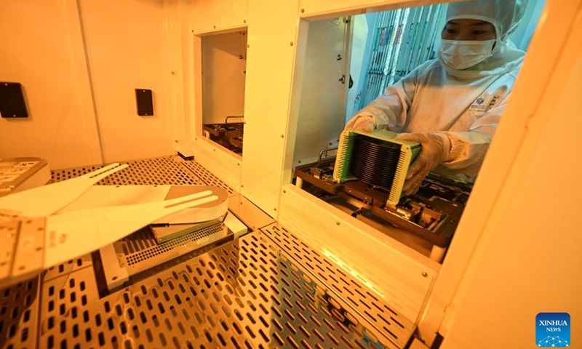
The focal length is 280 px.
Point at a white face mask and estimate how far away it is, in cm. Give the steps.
Position in the image: (465, 52)
Opposite edges: (440, 55), (492, 48)
Apparent size = √((492 - 440)² + (55 - 48)²) = 52 px
True size ≈ 14.0 cm
Depth = focal length × true size / apparent size = 280 × 14.0 / 52 = 75.4 cm
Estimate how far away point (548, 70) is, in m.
0.378
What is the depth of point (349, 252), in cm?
61.9
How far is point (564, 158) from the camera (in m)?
0.361
